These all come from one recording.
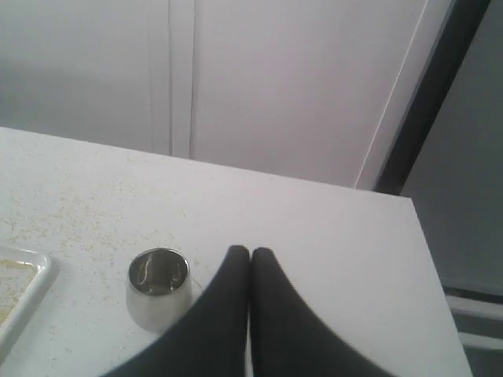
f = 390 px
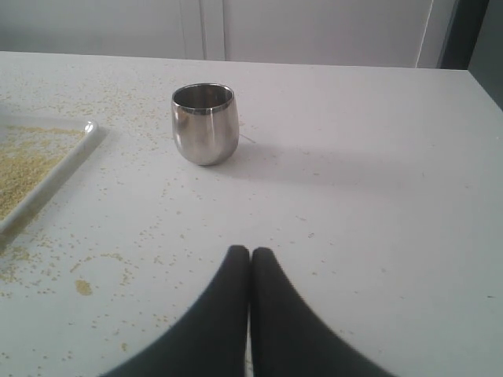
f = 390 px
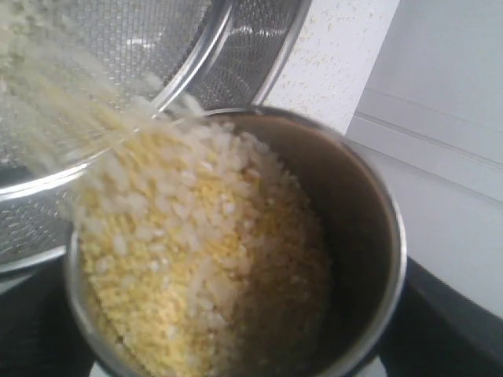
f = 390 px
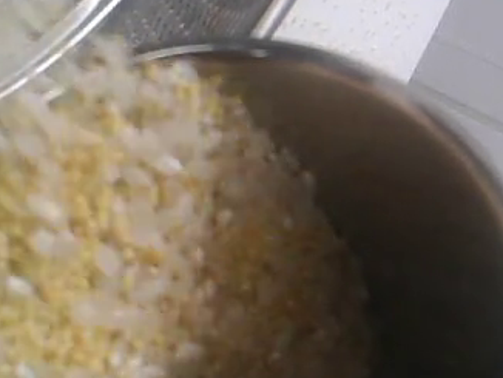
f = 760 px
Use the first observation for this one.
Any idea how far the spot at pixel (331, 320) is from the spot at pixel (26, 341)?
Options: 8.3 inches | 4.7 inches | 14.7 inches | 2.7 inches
14.7 inches
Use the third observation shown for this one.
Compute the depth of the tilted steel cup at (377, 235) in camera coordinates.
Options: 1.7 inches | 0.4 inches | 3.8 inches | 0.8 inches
3.8 inches
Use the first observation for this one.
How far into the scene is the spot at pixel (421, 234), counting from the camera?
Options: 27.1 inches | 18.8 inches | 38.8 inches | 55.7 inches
27.1 inches
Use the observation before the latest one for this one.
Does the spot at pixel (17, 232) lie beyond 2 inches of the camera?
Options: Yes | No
Yes
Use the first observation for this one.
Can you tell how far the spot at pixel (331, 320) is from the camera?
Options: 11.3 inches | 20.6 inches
20.6 inches
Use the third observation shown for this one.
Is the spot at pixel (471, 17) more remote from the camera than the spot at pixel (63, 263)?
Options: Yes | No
Yes
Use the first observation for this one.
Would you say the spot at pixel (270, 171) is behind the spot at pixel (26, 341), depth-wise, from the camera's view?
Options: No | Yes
Yes
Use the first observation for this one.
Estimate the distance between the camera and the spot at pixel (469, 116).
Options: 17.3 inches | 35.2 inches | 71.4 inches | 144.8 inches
35.2 inches
